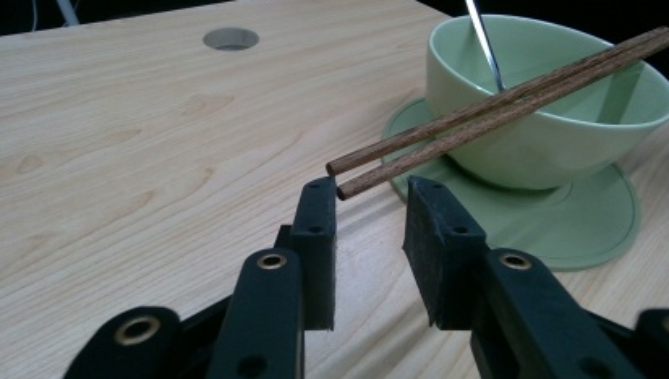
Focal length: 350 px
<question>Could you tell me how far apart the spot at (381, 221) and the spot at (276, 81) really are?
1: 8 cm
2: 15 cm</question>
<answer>2: 15 cm</answer>
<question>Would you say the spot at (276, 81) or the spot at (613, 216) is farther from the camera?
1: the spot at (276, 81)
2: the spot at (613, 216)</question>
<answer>1: the spot at (276, 81)</answer>
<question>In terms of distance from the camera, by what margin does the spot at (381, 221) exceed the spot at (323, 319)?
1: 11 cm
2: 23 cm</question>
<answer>1: 11 cm</answer>
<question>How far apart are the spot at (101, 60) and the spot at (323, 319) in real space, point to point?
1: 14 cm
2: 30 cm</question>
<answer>2: 30 cm</answer>
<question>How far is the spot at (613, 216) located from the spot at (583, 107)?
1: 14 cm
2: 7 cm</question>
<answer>2: 7 cm</answer>
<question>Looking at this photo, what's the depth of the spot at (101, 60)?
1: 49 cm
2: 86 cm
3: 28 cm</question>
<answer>3: 28 cm</answer>
